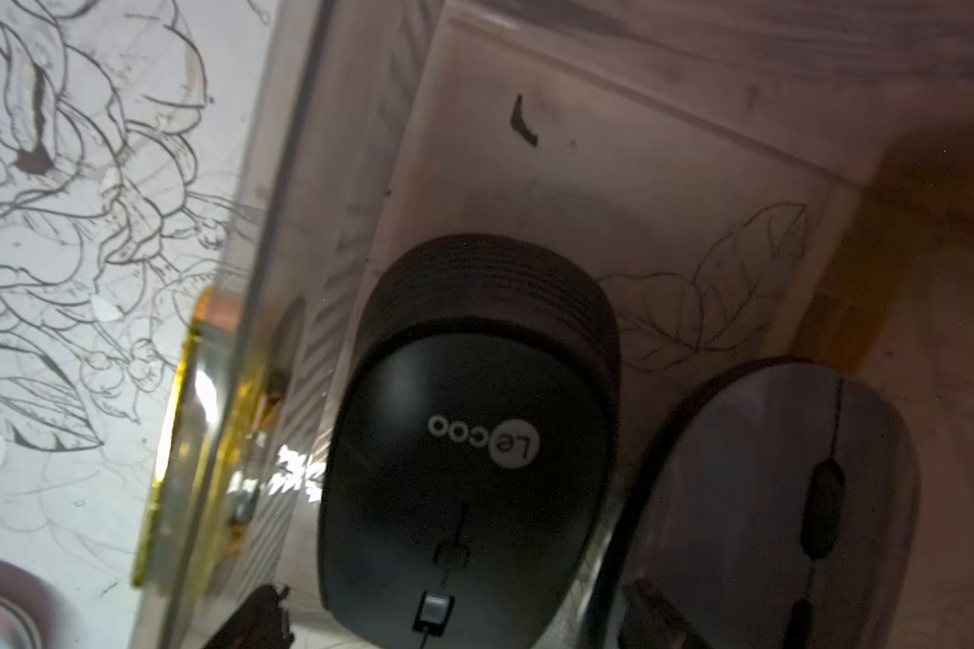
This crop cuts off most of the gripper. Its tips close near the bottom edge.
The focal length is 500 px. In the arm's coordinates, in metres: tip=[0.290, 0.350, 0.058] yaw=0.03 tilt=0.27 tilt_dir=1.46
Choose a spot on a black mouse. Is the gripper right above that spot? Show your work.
Black mouse: pixel (471, 457)
Where the gripper would land: (453, 581)
Error right in the image ≈ 0.003 m
Error up in the image ≈ 0.027 m
Image right, in the arm's axes = (cos(yaw), sin(yaw)) = (cos(0.03), sin(0.03)) = (1.000, 0.030)
Image up, in the arm's axes = (-sin(yaw), cos(yaw)) = (-0.030, 1.000)
Move = error right × image right + error up × image up = 0.003 × (1.000, 0.030) + 0.027 × (-0.030, 1.000) = (0.002, 0.027) m
Goal = tip + move = (0.290, 0.350) + (0.002, 0.027) = (0.292, 0.377) m
Distance to move = √(0.002² + 0.027²) = 0.027 m
Lined up (within 0.02 m)? 0.027 ≥ 0.02, so no
